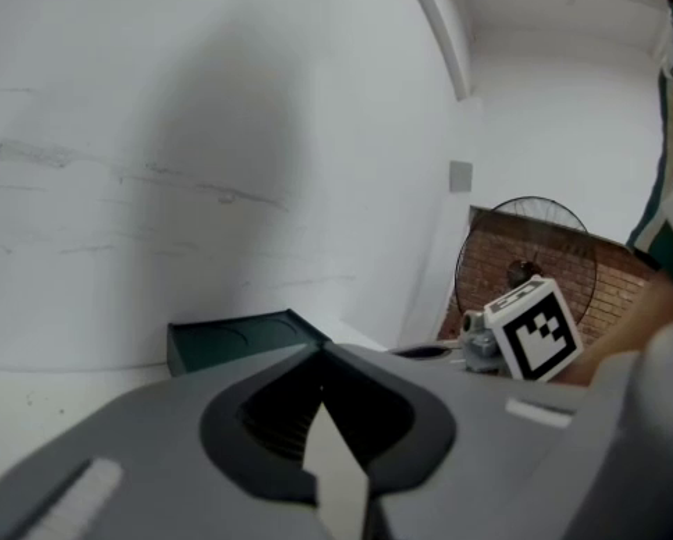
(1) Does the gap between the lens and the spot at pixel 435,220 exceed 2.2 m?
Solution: nope
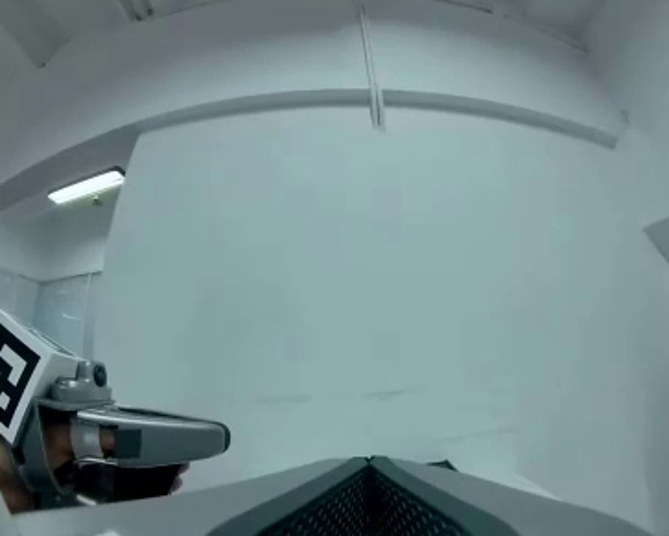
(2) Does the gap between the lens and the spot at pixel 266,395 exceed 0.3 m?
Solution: yep
